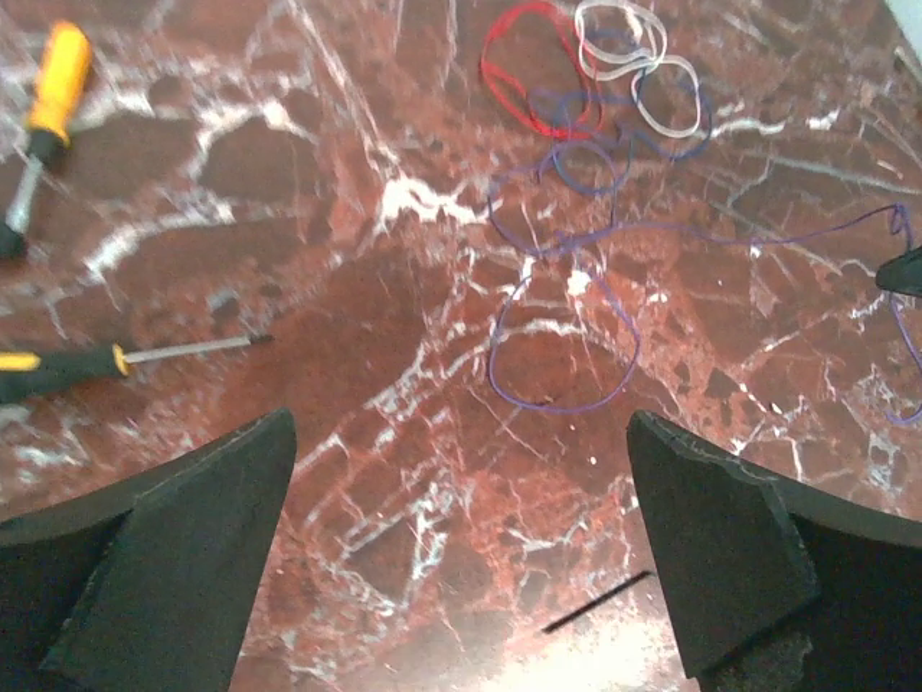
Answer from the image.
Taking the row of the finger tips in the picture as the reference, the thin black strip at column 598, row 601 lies below it.
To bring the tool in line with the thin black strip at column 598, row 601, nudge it right.
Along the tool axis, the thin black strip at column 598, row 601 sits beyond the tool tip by 1.5 centimeters.
